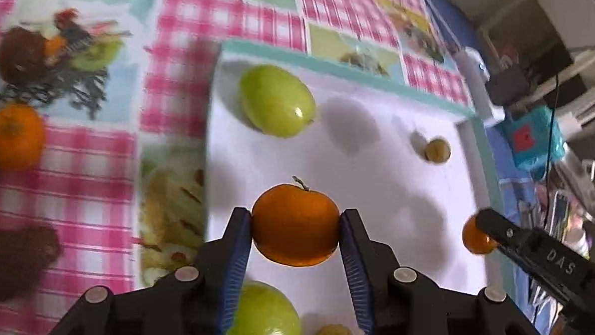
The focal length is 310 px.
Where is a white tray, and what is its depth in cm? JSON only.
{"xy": [357, 154], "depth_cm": 23.1}
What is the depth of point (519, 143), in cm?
38.4
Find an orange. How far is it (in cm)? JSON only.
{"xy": [296, 221], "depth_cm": 10.9}
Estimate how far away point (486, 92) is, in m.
0.362
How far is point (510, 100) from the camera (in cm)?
34.0
